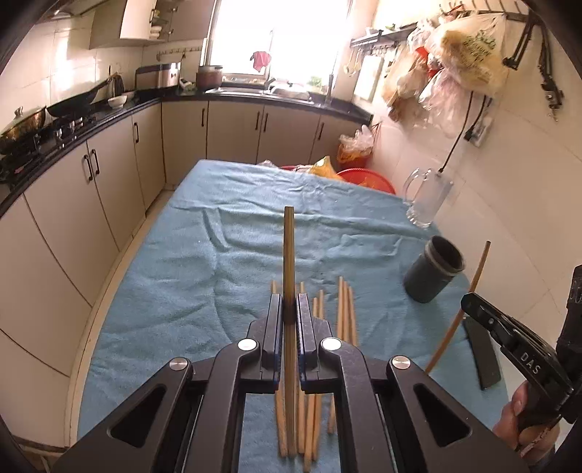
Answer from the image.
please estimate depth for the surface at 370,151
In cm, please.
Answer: About 122.1 centimetres from the camera.
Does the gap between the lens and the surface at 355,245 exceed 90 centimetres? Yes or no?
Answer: No
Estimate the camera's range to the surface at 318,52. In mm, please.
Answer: Its depth is about 1365 millimetres.
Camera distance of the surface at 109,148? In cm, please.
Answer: Roughly 74.9 centimetres.
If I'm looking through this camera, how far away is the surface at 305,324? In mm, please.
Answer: 90 millimetres.
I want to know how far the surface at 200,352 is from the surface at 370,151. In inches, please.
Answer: Estimated: 53.1 inches.
